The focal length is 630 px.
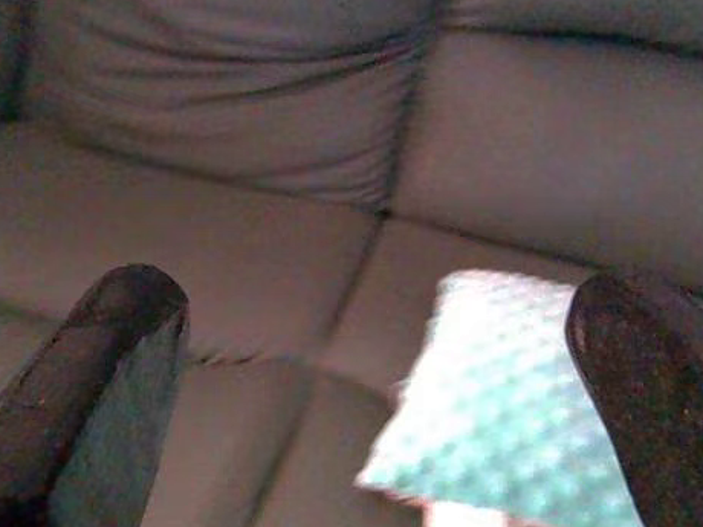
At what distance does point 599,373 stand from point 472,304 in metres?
0.419

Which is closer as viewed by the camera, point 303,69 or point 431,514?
point 431,514

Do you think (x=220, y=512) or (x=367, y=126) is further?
(x=367, y=126)

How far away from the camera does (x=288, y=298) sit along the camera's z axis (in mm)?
613

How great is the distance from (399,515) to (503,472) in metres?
0.074

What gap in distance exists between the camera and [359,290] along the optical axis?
0.643 m

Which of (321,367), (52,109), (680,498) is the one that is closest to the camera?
(680,498)

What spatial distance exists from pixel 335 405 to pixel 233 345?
0.115m

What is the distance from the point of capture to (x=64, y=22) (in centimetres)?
78.0

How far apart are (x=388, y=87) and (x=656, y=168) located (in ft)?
1.036

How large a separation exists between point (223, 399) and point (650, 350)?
444 mm

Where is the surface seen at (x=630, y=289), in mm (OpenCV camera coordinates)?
(42, 4, 95)

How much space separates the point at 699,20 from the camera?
2.129 ft

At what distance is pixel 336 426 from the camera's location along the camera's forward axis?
48.0cm

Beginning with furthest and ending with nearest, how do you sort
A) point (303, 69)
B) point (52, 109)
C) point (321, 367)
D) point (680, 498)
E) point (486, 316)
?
point (52, 109) → point (303, 69) → point (321, 367) → point (486, 316) → point (680, 498)

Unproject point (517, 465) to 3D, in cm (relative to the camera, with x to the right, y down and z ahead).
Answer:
(10.3, 12.5, 38.8)

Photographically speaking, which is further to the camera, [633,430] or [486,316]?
[486,316]

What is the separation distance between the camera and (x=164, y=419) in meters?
0.089

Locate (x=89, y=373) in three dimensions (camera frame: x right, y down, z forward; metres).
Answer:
(-0.029, 0.012, 0.068)

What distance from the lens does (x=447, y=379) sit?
1.429ft

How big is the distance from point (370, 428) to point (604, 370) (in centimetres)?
40.3

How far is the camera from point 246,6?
2.294 ft

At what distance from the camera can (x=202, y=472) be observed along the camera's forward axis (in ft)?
1.415
